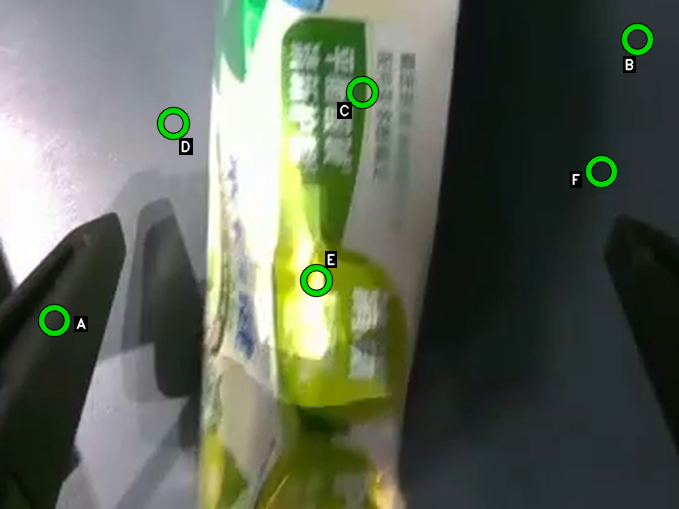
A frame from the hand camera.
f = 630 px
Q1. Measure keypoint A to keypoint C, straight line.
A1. 6.1 cm

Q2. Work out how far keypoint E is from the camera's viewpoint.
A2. 10.9 cm

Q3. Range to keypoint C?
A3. 10.6 cm

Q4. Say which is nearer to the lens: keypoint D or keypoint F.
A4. keypoint D

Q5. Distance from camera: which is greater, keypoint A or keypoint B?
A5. keypoint B

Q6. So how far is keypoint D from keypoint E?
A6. 6.9 cm

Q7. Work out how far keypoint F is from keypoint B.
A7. 3.9 cm

